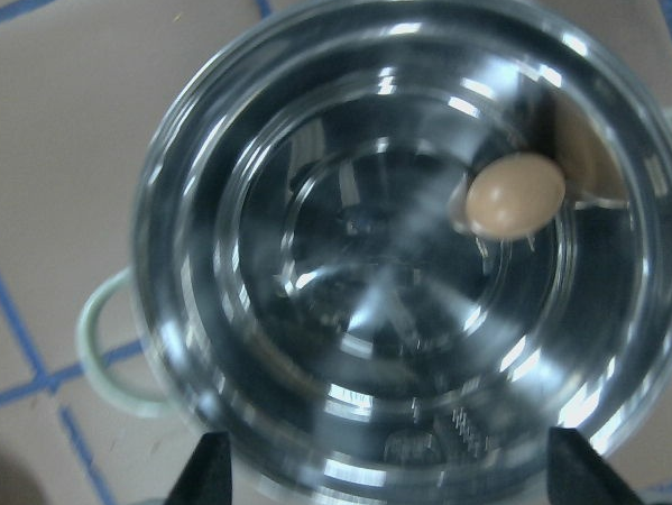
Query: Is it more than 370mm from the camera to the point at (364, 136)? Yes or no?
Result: No.
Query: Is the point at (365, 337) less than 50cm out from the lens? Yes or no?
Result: Yes.
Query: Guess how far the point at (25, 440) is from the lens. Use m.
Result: 0.37
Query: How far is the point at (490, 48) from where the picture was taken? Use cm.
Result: 22
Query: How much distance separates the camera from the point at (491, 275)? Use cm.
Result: 31
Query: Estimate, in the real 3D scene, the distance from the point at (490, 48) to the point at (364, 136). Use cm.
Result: 9
